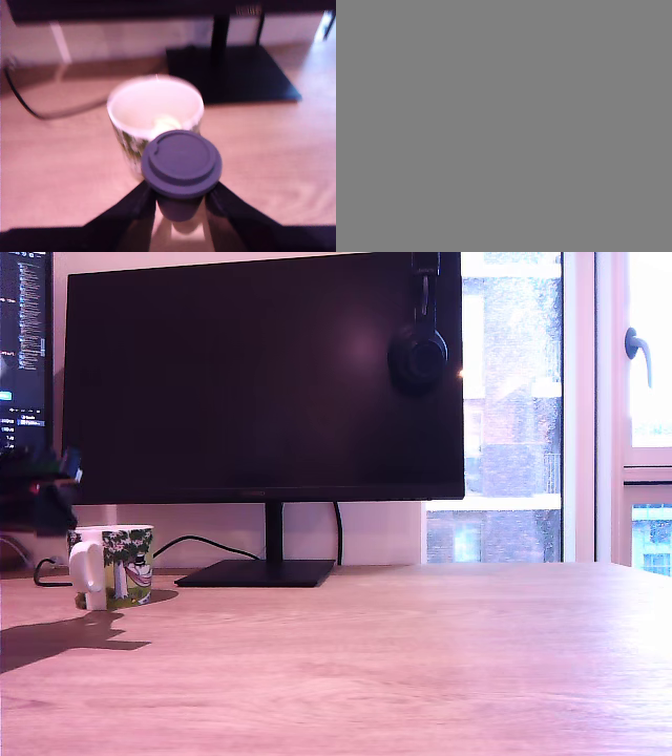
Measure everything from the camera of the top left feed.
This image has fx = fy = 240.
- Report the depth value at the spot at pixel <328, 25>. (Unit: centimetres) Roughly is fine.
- 48 cm.
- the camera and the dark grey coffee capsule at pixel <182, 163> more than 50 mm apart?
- Yes.
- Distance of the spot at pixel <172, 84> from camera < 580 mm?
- Yes.
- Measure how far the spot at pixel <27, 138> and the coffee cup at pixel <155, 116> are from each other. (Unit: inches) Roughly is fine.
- Around 6 in, point to point.
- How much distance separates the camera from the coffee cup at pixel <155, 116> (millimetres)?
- 259 mm, roughly.
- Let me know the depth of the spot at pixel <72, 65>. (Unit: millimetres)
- The spot at pixel <72, 65> sits about 413 mm away.
